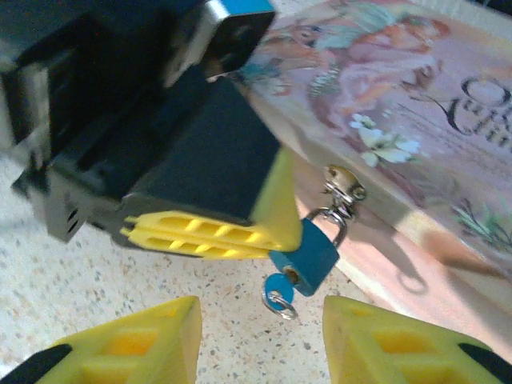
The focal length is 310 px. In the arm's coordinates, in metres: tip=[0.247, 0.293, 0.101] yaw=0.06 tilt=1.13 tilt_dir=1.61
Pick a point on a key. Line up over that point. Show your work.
Key: at (279, 286)
Spot straight below the gripper: (253, 367)
Gap right in the picture: about 0.008 m
Gap up in the picture: about 0.017 m
Picture right, in the arm's axes = (cos(yaw), sin(yaw)) = (cos(0.06), sin(0.06)) = (0.998, 0.060)
Picture up, in the arm's axes = (-sin(yaw), cos(yaw)) = (-0.060, 0.998)
Move = gap right * picture right + gap up * picture up = 0.008 * (0.998, 0.060) + 0.017 * (-0.060, 0.998) = (0.007, 0.017) m
New position = tip + move = (0.247, 0.293) + (0.007, 0.017) = (0.254, 0.310) m
Length of the move = sqrt(0.007^2 + 0.017^2) = 0.018 m
Lined up to begin with (within 0.02 m)? 0.018 < 0.02, so yes
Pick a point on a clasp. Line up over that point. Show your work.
Clasp: at (344, 186)
Spot straight below the gripper: (253, 367)
Gap right in the picture: about 0.039 m
Gap up in the picture: about 0.062 m
Picture right, in the arm's axes = (cos(yaw), sin(yaw)) = (cos(0.06), sin(0.06)) = (0.998, 0.060)
Picture up, in the arm's axes = (-sin(yaw), cos(yaw)) = (-0.060, 0.998)
Move = gap right * picture right + gap up * picture up = 0.039 * (0.998, 0.060) + 0.062 * (-0.060, 0.998) = (0.035, 0.064) m
New position = tip + move = (0.247, 0.293) + (0.035, 0.064) = (0.282, 0.357) m
Length of the move = sqrt(0.035^2 + 0.064^2) = 0.073 m
Lined up to begin with (within 0.02 m)? 0.073 >= 0.02, so no
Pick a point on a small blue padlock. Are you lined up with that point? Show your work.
Small blue padlock: at (314, 258)
Spot straight below the gripper: (253, 367)
Gap right in the picture: about 0.022 m
Gap up in the picture: about 0.028 m
Picture right, in the arm's axes = (cos(yaw), sin(yaw)) = (cos(0.06), sin(0.06)) = (0.998, 0.060)
Picture up, in the arm's axes = (-sin(yaw), cos(yaw)) = (-0.060, 0.998)
Move = gap right * picture right + gap up * picture up = 0.022 * (0.998, 0.060) + 0.028 * (-0.060, 0.998) = (0.020, 0.029) m
New position = tip + move = (0.247, 0.293) + (0.020, 0.029) = (0.267, 0.322) m
Length of the move = sqrt(0.020^2 + 0.029^2) = 0.035 m
Lined up (within 0.02 m)? 0.035 >= 0.02, so no
